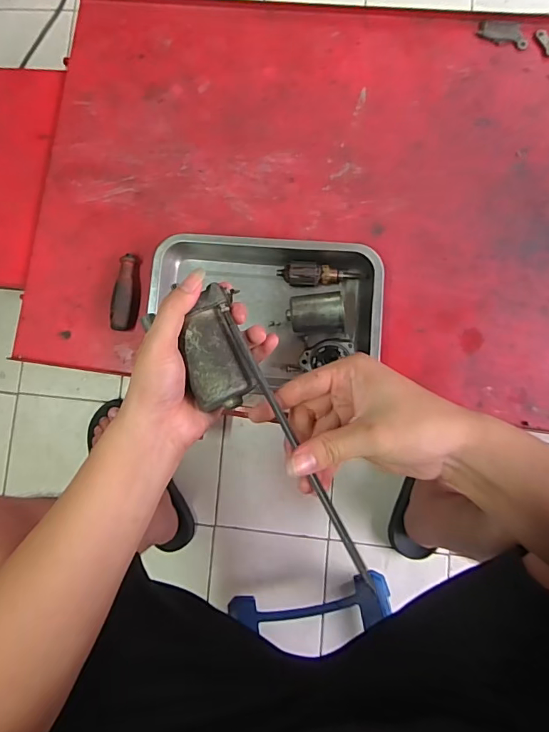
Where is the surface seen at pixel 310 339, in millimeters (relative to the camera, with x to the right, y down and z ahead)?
(47, -39, 642)

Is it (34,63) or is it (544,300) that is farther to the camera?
(34,63)

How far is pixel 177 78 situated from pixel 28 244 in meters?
0.34

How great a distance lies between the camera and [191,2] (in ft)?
2.20

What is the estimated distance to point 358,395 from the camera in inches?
13.11

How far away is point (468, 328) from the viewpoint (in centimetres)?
66.0

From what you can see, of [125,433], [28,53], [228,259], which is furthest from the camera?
[28,53]

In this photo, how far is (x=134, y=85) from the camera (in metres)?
0.66

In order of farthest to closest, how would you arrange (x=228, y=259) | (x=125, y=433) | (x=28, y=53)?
1. (x=28, y=53)
2. (x=228, y=259)
3. (x=125, y=433)

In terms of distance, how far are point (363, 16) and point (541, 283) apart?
47.2cm

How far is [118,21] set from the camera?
66.3 cm

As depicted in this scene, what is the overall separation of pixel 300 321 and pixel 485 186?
12.94 inches

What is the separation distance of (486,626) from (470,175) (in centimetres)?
55.4

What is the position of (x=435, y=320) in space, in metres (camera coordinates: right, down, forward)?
(0.222, -0.067, 0.663)

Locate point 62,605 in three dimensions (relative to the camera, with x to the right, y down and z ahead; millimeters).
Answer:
(-139, 155, 295)

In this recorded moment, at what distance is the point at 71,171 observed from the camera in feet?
2.15

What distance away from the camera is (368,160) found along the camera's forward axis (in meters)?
0.67

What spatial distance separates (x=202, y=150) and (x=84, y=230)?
0.706 feet

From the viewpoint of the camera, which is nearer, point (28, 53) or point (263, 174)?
point (263, 174)

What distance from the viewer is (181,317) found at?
330mm

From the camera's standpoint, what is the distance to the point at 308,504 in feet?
2.72

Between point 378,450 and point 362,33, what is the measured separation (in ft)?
2.18
